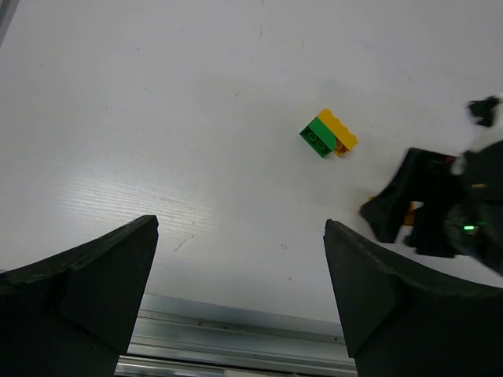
Suppose the picture is rotated 360 degrees. Which side of the gripper would the small green brick seen at [317, 133] then be on, left or right?

right

Which sideways error, left or right from the camera's view, does the small green brick seen at [317, 133] have when the gripper is the reference?

right

From the camera's view, which way would the yellow lego seen at [346, 140] have to be slid to move it toward the gripper, right or left?

left

